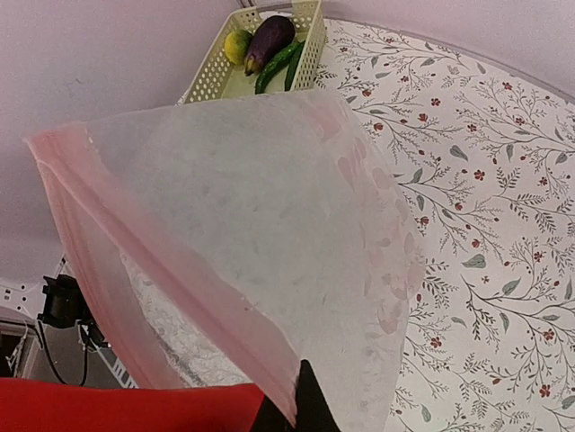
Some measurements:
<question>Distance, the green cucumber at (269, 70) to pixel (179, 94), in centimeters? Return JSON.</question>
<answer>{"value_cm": 28}</answer>
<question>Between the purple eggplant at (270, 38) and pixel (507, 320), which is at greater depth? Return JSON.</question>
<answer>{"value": "purple eggplant at (270, 38)"}</answer>
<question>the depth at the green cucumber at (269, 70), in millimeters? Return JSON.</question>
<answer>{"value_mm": 536}</answer>
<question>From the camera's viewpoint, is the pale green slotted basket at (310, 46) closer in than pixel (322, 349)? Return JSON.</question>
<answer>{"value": false}</answer>
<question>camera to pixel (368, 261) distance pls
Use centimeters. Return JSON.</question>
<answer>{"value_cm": 25}</answer>
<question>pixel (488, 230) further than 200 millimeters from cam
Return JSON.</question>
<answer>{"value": true}</answer>
